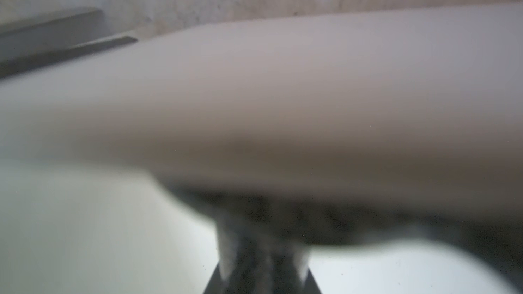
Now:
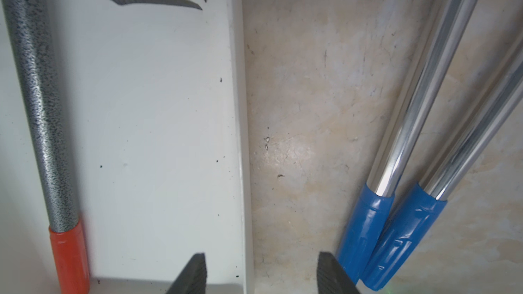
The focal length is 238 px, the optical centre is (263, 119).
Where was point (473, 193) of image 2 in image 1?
out of view
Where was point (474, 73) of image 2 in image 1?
out of view
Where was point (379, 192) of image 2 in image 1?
out of view
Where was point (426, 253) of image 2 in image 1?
out of view
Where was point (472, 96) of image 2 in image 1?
out of view
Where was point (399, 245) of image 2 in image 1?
out of view
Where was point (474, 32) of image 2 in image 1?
out of view
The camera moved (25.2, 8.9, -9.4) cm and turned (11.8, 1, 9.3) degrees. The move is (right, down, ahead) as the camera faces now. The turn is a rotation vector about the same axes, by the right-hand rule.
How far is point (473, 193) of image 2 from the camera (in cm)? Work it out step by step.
In image 1: out of view, so can't triangulate
Estimated depth ~ 21.4 cm
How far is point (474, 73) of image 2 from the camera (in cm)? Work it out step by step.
In image 1: out of view, so can't triangulate
Estimated depth ~ 17.9 cm
